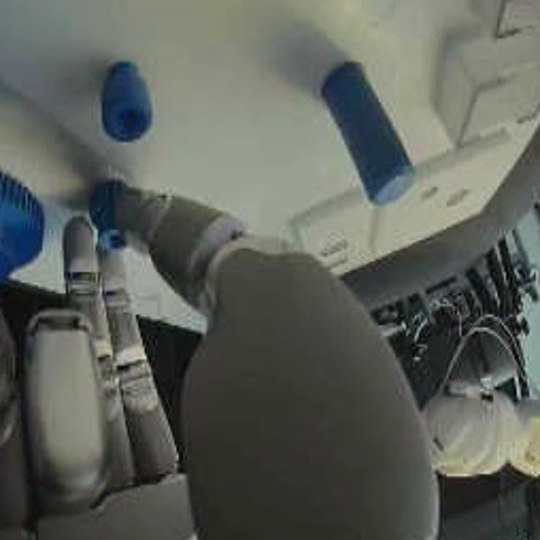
Tell me how far into the scene the surface at [194, 130] sits, measured from the camera. A rough figure will do. Answer in a sentence. -> From the look of it, the surface at [194, 130] is 10 centimeters from the camera.
Identify the one closer to the camera: the surface at [73, 60] or the surface at [275, 171]. Answer in a sentence. -> The surface at [73, 60] and the surface at [275, 171] differ in depth, and the closer of them is the surface at [73, 60].
Estimate the distance between the camera and the surface at [13, 115]. A rough figure will do. Answer in a sentence. -> In this image, the depth of the surface at [13, 115] is roughly 6 centimeters.
